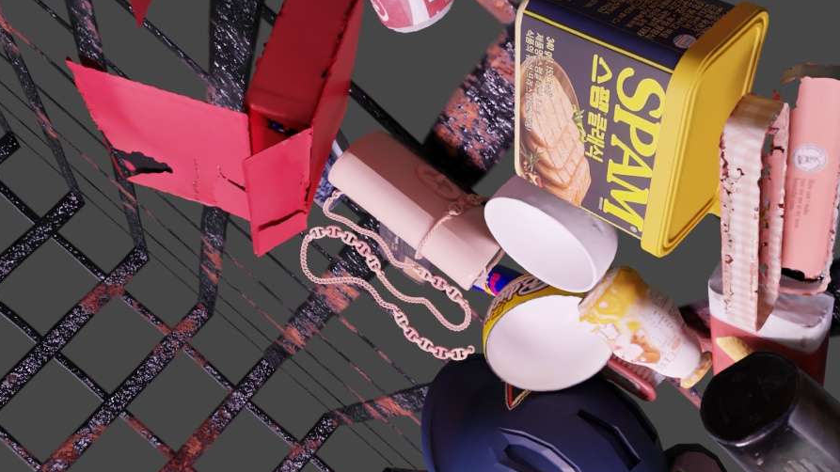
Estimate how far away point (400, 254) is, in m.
0.96
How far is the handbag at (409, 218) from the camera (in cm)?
77.1
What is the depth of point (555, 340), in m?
0.75
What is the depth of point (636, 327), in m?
0.66
